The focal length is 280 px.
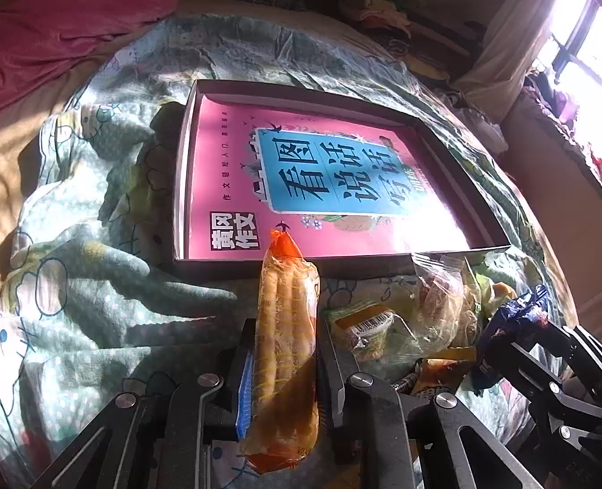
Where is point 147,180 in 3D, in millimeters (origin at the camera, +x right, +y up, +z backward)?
(-113, 49, -180)

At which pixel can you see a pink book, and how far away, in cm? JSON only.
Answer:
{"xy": [293, 191], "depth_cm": 21.6}

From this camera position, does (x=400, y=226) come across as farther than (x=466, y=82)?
No

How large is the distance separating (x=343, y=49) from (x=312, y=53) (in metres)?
0.132

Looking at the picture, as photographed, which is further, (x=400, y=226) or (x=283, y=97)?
(x=283, y=97)

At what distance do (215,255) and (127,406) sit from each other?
0.111 m

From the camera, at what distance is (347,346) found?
0.451 feet

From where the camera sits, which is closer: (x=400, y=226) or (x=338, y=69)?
(x=400, y=226)

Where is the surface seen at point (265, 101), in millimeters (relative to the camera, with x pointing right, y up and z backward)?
(-39, 163, -283)

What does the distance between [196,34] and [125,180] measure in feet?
1.504

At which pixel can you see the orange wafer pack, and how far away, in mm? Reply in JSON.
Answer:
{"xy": [287, 333], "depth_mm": 98}

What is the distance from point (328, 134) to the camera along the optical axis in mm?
284

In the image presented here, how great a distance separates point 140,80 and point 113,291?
31.5 centimetres

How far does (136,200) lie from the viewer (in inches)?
6.73

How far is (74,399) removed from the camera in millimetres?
86

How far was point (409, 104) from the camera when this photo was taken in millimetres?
509

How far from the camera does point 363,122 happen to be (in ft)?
1.076

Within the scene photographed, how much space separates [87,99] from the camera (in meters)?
0.221

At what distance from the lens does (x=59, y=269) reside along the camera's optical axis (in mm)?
115
